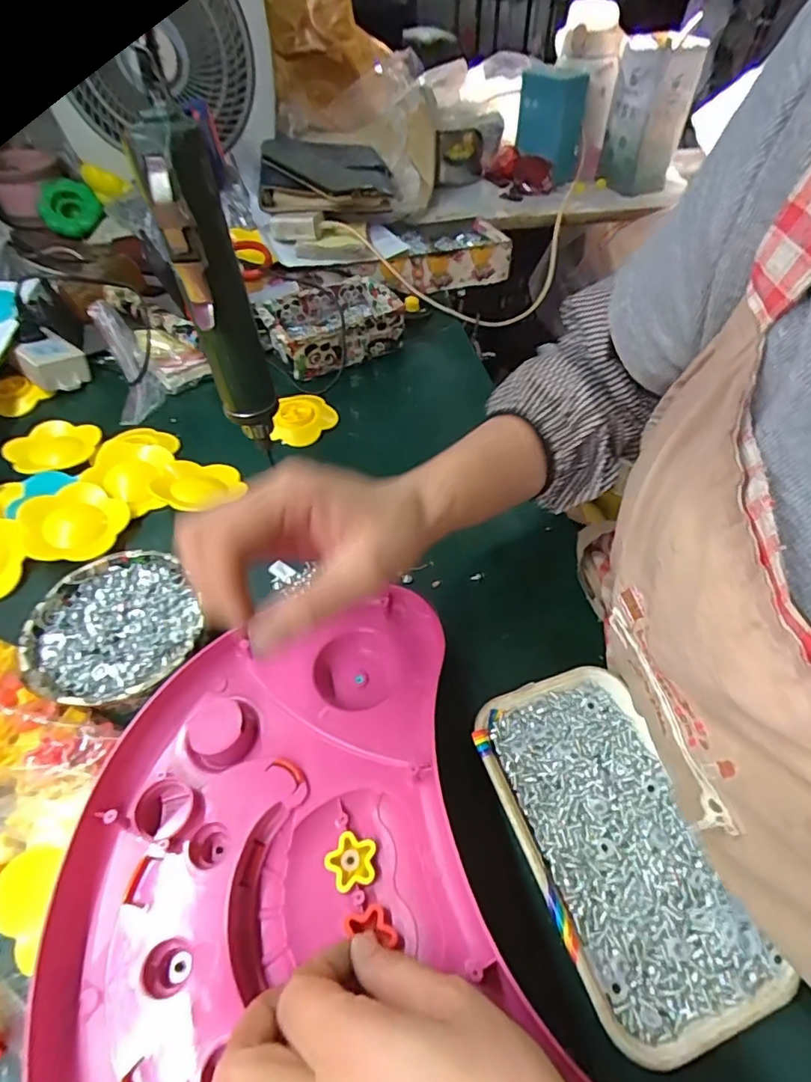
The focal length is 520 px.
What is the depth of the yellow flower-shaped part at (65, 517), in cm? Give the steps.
Opposite edges: (13, 521), (129, 521)
True size across the view: about 9.6 cm
Size in pixels = 129 - 13 = 116 px
Distance = focal length * true size / size in pixels = 520 * 9.6 / 116 = 43.0 cm
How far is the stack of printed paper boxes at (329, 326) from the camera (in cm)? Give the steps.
Opposite edges: (267, 344), (402, 301)
True size across the view: about 16.5 cm
Size in pixels = sqrt((402 - 267)^2 + (344 - 301)^2) = 142 px
Distance = focal length * true size / size in pixels = 520 * 16.5 / 142 = 60.4 cm
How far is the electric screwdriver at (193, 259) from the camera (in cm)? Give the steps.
Opposite edges: (178, 106), (270, 461)
True size across the view: about 24.3 cm
Size in pixels = sqrt((270 - 178)^2 + (461 - 106)^2) = 367 px
Distance = focal length * true size / size in pixels = 520 * 24.3 / 367 = 34.4 cm
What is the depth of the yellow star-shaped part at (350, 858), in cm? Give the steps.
Opposite edges: (347, 829), (347, 894)
True size across the view: about 3.4 cm
Size in pixels = 894 - 829 = 65 px
Distance = focal length * true size / size in pixels = 520 * 3.4 / 65 = 27.2 cm
